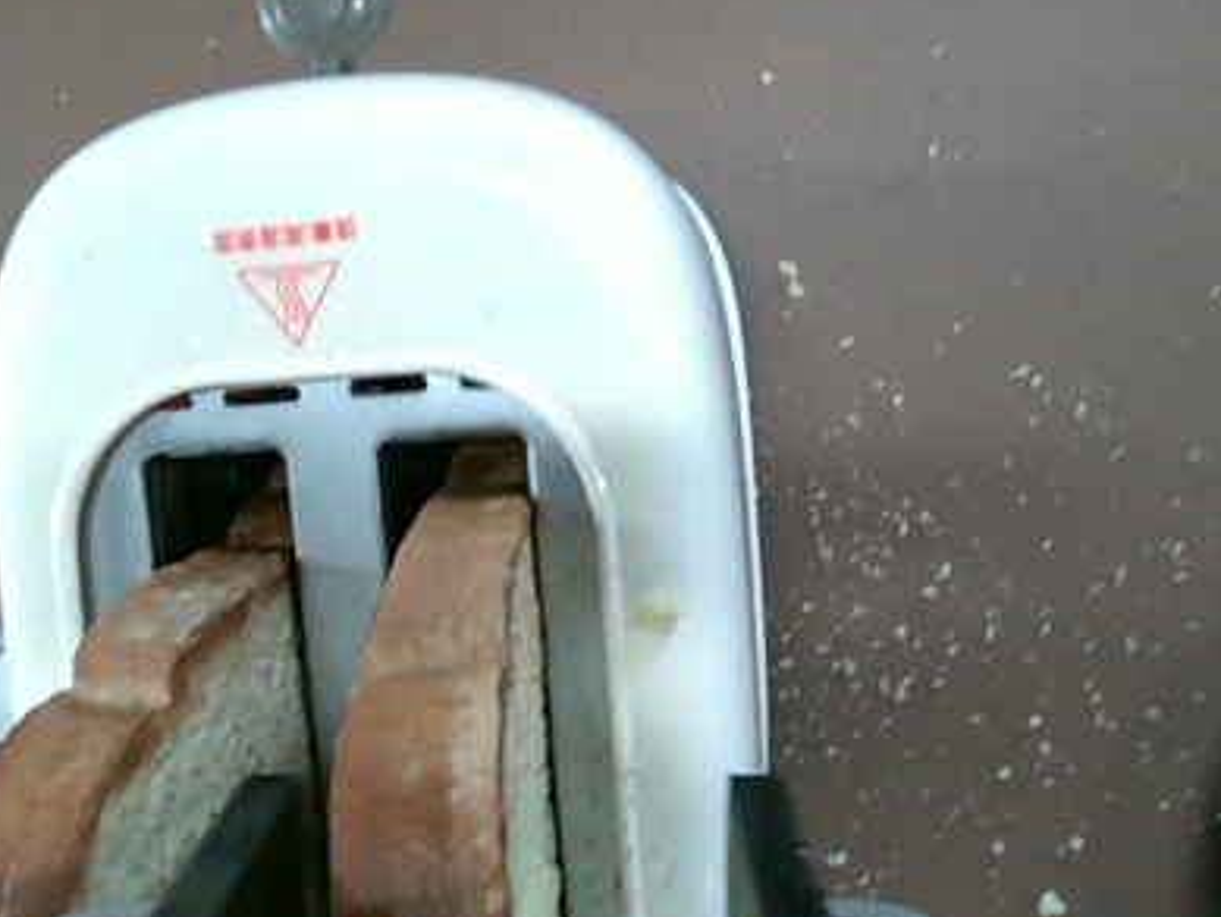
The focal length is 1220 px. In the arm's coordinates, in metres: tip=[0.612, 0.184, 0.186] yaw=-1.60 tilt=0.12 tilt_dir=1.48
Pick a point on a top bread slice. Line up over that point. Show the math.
Top bread slice: at (441, 824)
Where the gripper would land: (512, 834)
Gap right in the image ≈ 0.000 m
Gap up in the image ≈ 0.017 m
Image right, in the arm's axes = (cos(yaw), sin(yaw)) = (cos(-1.60), sin(-1.60)) = (-0.029, -1.000)
Image up, in the arm's axes = (-sin(yaw), cos(yaw)) = (1.000, -0.029)
Move = gap right · image right + gap up · image up = 0.000 · (-0.029, -1.000) + 0.017 · (1.000, -0.029) = (0.017, 0.000) m
New position = tip + move = (0.612, 0.184) + (0.017, 0.000) = (0.629, 0.184) m
Distance to move = √(0.017² + 0.000²) = 0.017 m
Lined up before the move (within 0.02 m)? 0.017 < 0.02, so yes
